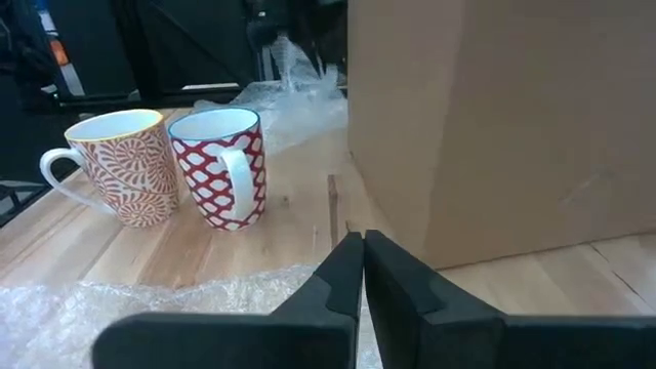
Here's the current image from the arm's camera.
Input: If the mug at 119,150 gets towed away from the middle of the image, which side goes last, right or left?
Output: right
Input: With pixel columns counted from the left edge, is the centre column minus the bubble wrap at 53,318's column positive or negative?
Output: positive
